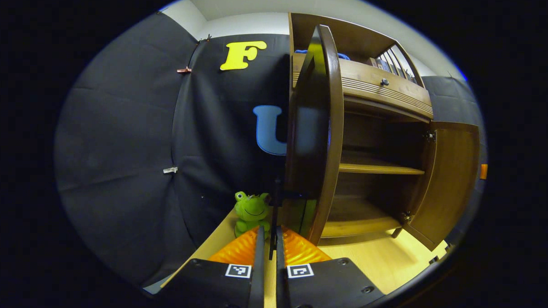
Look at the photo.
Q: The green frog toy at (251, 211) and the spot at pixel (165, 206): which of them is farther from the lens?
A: The spot at pixel (165, 206).
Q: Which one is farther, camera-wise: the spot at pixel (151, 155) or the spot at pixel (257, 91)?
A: The spot at pixel (257, 91).
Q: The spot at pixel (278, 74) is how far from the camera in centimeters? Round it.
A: 76 cm.
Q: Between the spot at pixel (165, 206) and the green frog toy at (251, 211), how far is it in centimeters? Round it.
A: 59 cm.
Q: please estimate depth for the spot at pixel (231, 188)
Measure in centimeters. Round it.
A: 87 cm.
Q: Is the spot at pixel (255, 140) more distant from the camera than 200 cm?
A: No.
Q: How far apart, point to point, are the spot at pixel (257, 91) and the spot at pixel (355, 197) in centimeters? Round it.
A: 92 cm.
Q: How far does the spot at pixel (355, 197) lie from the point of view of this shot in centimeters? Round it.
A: 73 cm.
